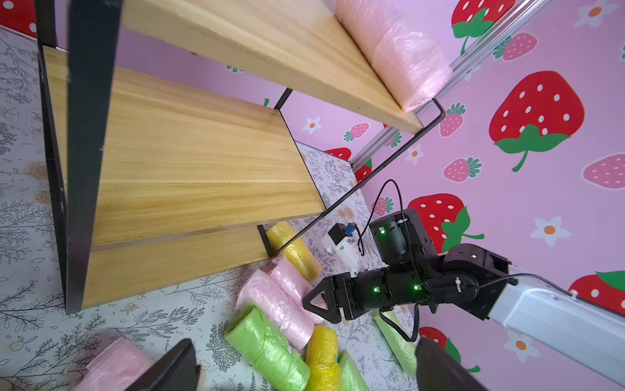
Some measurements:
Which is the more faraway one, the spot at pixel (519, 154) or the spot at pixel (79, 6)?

spot at pixel (519, 154)

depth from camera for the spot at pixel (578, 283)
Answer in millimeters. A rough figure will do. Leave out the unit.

490

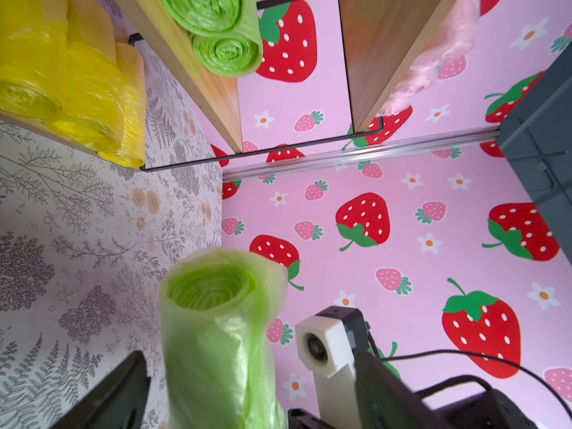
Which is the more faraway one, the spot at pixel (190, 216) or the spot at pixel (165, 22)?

spot at pixel (190, 216)

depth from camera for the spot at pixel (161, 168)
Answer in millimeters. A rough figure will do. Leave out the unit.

341

